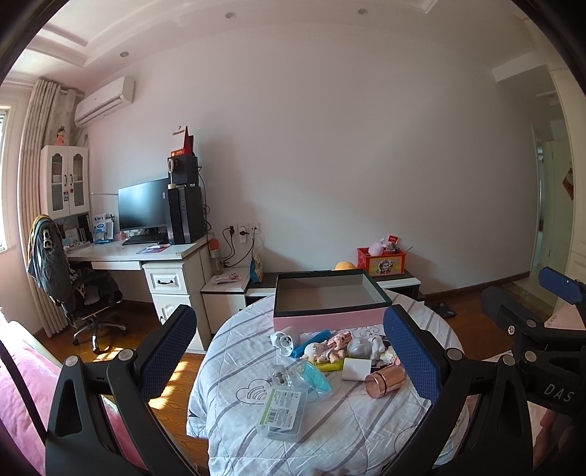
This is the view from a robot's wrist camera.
the white desk at (147,256) distance to camera: 1.1 m
straight-line distance the rose-gold cylinder at (385,380) to the striped cloth at (352,428): 0.1 m
camera range to the striped cloth at (352,428): 0.2 m
lens-to-rose-gold cylinder at (385,380) distance: 0.3 m
